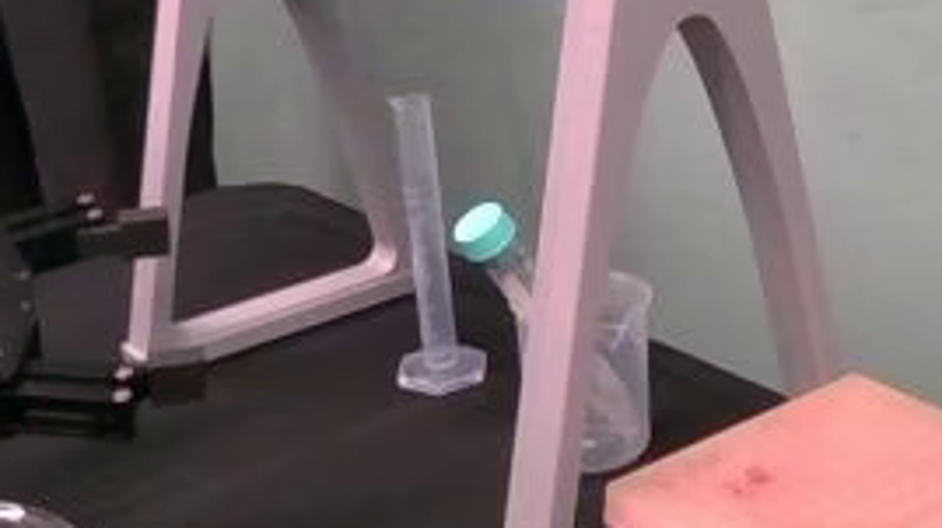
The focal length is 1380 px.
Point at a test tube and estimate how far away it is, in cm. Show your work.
Pixel: (435, 368)
Endpoints: (435, 147), (441, 392)
Apparent size = sqrt((441 - 435)^2 + (392 - 147)^2) = 245 px
Physical size: about 11.3 cm
Depth = focal length * physical size / apparent size = 1380 * 11.3 / 245 = 63.6 cm
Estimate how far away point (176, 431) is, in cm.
61.1
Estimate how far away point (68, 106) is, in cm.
99.8
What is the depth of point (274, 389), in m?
0.64
